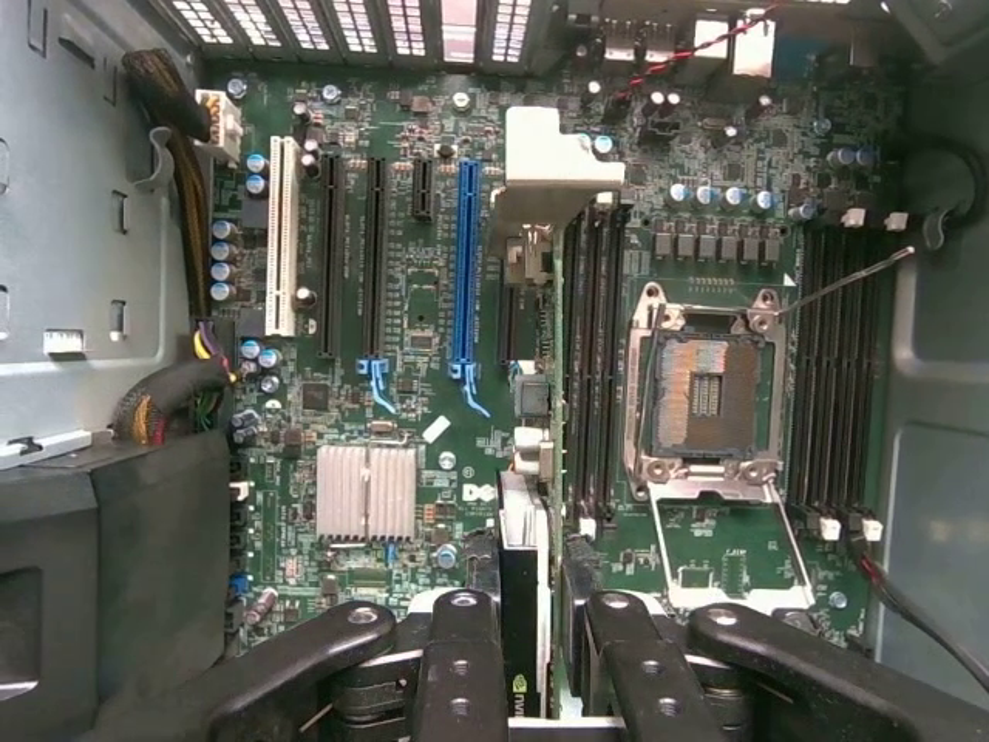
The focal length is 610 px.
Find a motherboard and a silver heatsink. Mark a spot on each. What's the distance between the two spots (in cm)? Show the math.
Motherboard: at (418, 362), depth ≈ 28.1 cm
Silver heatsink: at (365, 483), depth ≈ 27.4 cm
Offset in the image plane ≈ 5.9 cm
Depth offset = 28.1 − 27.4 = 0.7 cm
Total distance = √(offset in the image plane² + depth offset²) = √(5.9² + 0.7²) = 5.9 cm
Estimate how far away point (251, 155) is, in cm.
26.5
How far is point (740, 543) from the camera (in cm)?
29.5
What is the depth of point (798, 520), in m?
0.29
